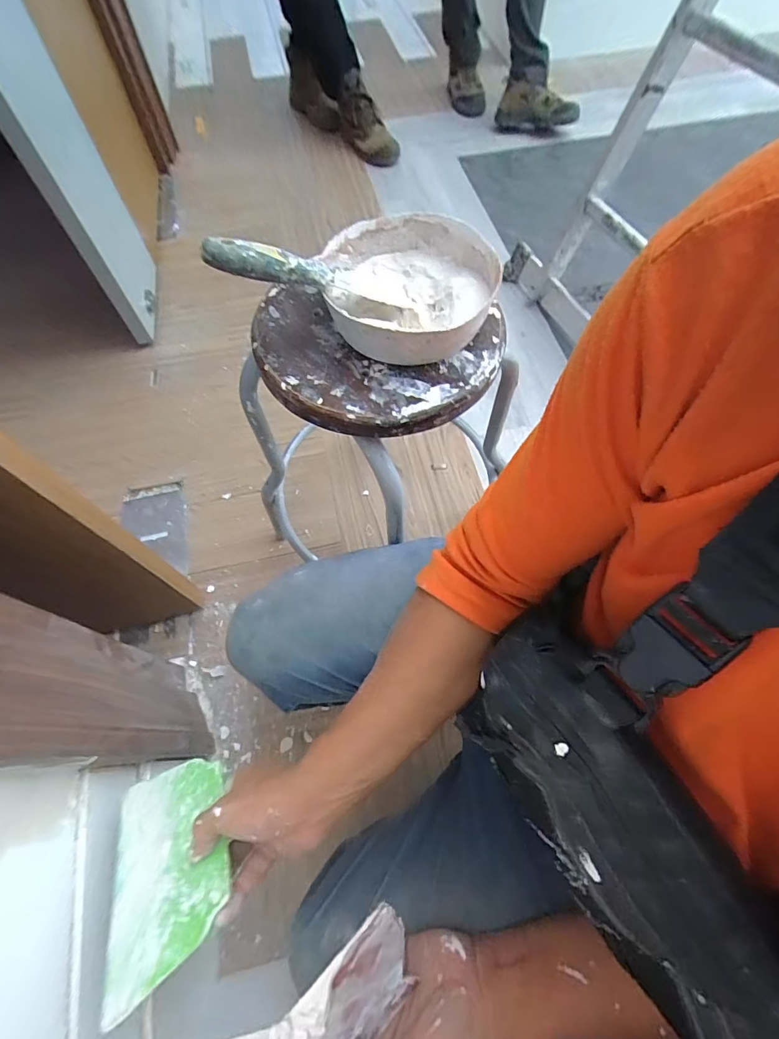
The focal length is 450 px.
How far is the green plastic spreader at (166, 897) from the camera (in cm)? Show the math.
Endpoints: (218, 762), (103, 1032)
Actual span ≈ 25.7 cm
Apparent span = √((218 - 103)² + (1032 - 762)²) = 293 px
Depth = focal length × actual span / apparent span = 450 × 25.7 / 293 = 39.5 cm
